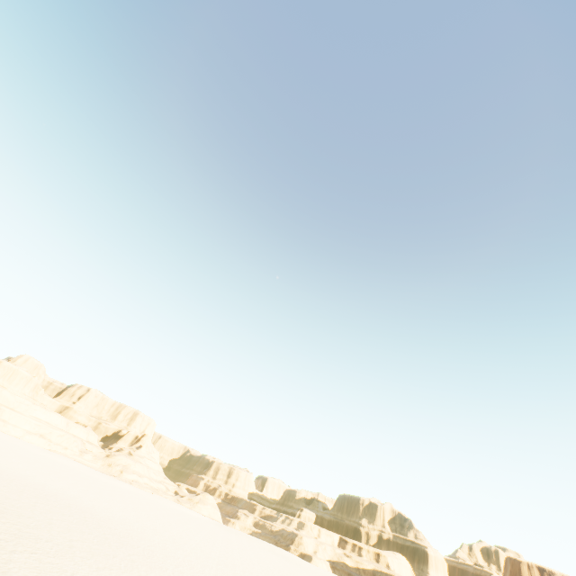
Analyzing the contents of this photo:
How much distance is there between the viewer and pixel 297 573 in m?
44.2

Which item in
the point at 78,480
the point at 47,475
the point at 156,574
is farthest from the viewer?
the point at 78,480

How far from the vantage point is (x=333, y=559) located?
7125 centimetres

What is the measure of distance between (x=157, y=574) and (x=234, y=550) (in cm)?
3144

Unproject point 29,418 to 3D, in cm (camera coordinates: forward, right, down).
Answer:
(7419, -6665, 3350)

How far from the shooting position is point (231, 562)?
95.2 feet

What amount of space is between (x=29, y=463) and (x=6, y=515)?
31.2 m

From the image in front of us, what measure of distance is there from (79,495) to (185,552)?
1396 cm

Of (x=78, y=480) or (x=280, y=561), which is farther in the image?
(x=280, y=561)

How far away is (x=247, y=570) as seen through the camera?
28.9m

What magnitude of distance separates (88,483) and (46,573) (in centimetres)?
4369

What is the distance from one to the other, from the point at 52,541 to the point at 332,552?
275ft

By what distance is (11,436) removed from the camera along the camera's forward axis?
64812mm

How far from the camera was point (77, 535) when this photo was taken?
16.5 meters

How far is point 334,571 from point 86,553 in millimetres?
78218

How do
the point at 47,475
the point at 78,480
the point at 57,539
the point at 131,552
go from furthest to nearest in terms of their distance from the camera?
the point at 78,480 > the point at 47,475 > the point at 131,552 > the point at 57,539

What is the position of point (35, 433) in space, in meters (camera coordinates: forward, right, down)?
(73.25, -64.21, 36.97)

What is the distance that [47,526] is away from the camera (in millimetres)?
15797

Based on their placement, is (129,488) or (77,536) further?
(129,488)

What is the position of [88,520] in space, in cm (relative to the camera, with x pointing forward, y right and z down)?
(2097, -1451, 1694)

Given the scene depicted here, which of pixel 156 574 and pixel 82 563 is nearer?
pixel 82 563

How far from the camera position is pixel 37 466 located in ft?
124

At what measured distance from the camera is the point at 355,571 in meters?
70.1
